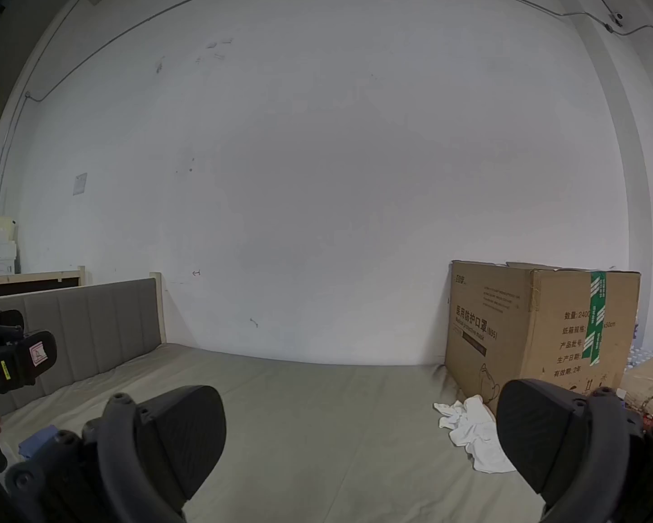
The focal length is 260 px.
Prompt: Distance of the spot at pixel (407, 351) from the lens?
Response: Roughly 1.109 metres.

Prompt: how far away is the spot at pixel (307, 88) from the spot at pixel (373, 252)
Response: approx 0.914 metres

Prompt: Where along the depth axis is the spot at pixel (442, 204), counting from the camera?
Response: It's roughly 1.065 metres from the lens.

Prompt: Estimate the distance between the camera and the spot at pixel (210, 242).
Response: Somewhere near 1.234 metres.

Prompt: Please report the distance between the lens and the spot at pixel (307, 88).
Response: The depth is 1.141 metres.

